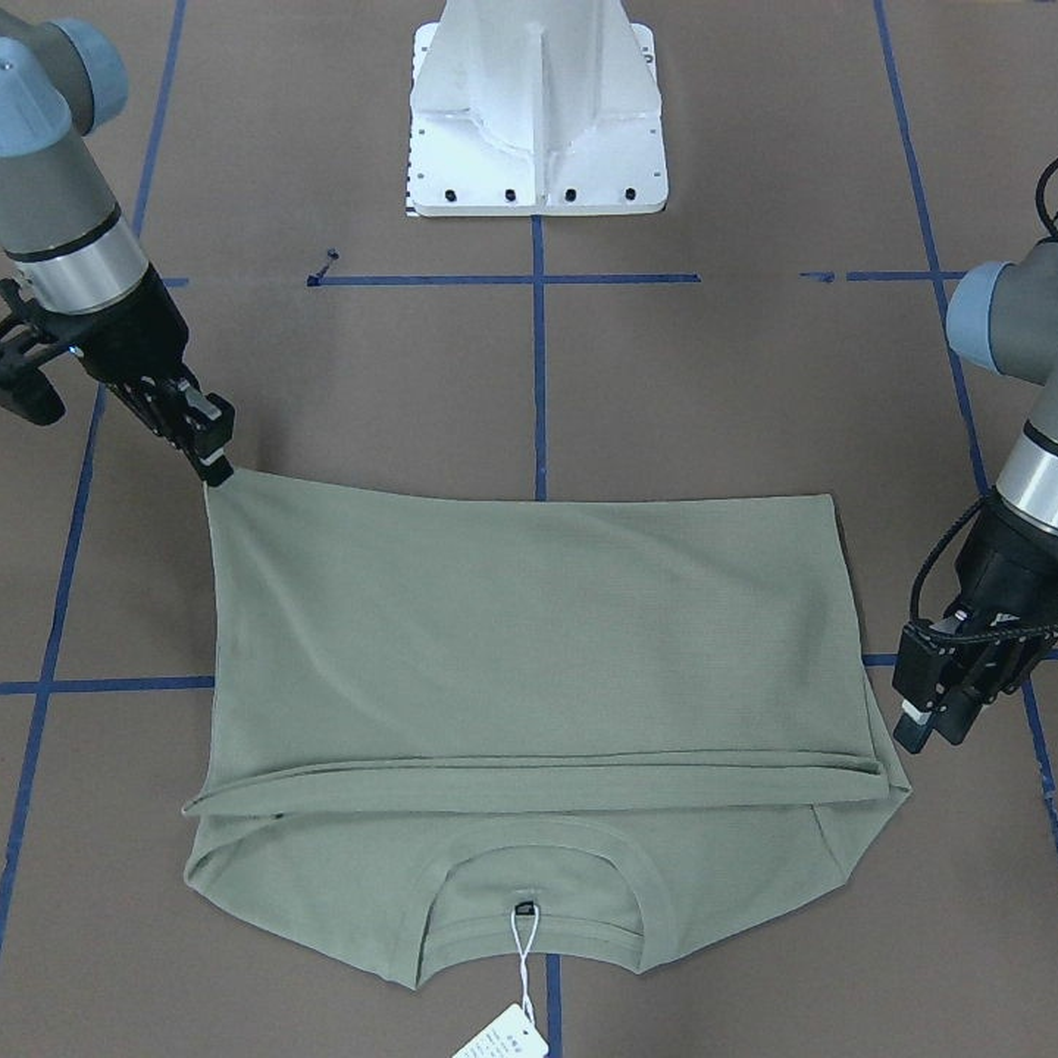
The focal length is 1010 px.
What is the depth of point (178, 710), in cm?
80.9
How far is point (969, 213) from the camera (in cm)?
106.4
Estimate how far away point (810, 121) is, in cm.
110.9
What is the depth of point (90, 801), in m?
0.778
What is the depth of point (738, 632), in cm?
82.7
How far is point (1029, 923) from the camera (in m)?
0.761
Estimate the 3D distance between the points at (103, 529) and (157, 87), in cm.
51.8
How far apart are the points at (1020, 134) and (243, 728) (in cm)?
100.0
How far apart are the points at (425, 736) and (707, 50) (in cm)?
81.9
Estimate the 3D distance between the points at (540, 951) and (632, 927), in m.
0.070
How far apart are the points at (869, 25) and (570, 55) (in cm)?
43.1
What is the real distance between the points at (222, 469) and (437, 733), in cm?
26.7
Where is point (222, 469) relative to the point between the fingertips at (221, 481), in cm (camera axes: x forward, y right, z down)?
-1.9, 0.8, -0.8
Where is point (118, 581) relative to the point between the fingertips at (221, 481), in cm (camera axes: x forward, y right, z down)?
3.2, -9.8, 8.2
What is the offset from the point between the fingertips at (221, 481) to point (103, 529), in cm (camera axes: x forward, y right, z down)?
5.3, -12.1, 3.9
